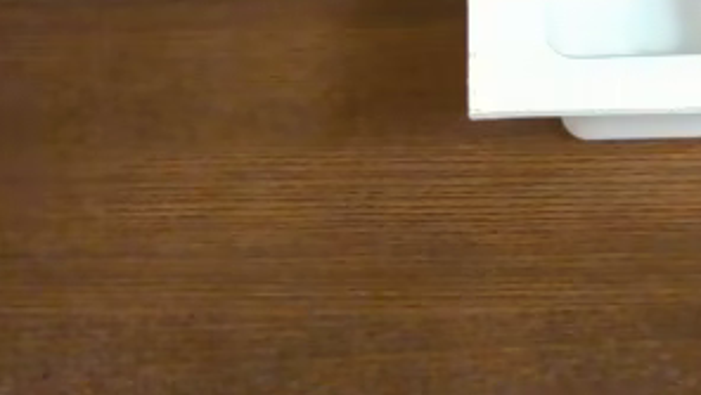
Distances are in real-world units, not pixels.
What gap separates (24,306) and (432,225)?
4.17 inches

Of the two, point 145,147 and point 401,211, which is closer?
point 401,211

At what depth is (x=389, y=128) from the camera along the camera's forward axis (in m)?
0.221

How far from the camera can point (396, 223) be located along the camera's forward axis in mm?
205

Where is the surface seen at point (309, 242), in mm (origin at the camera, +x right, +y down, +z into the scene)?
(-10, 12, 208)

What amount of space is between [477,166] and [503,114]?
0.050 metres

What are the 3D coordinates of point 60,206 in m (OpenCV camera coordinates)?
(-0.077, 0.003, 0.228)

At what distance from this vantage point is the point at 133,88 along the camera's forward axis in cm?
24.4

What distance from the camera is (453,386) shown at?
181 millimetres

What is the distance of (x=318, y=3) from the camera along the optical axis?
0.249 m

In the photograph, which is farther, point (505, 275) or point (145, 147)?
point (145, 147)

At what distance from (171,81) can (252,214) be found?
0.180ft

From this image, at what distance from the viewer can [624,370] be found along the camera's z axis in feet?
0.571

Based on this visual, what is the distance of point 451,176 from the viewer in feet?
0.687

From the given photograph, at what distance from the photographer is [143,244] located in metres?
0.217

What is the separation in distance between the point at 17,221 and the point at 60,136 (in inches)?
1.10

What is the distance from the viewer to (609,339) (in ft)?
0.585

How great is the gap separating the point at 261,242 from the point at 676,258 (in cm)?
10.8

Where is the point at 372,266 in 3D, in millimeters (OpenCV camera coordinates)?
(6, 18, 201)

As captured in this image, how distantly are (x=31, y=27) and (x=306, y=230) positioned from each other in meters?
0.120
